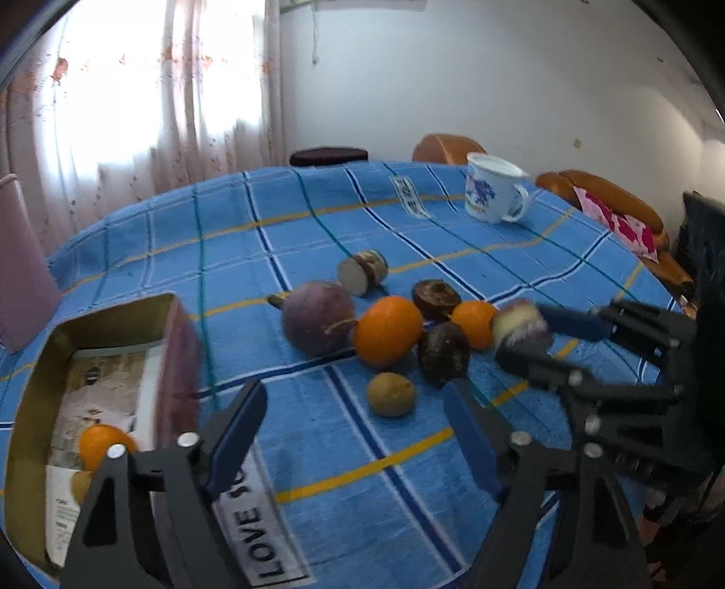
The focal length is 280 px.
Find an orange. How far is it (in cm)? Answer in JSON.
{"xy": [391, 325], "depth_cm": 16.0}
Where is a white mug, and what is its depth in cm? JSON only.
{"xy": [497, 197], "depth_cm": 36.0}
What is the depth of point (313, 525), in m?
0.102
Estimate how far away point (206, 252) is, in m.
0.296
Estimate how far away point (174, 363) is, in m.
0.130
